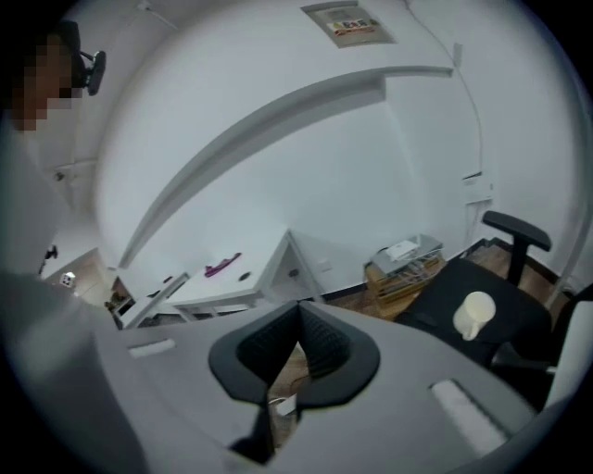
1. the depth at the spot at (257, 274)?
51.6 centimeters.
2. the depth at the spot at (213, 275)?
73.7 centimeters.
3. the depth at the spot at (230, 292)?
47.2 centimeters.
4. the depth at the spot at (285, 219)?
95.0 centimeters.
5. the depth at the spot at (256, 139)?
76.4 centimeters.
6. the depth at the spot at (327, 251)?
100.1 centimeters.
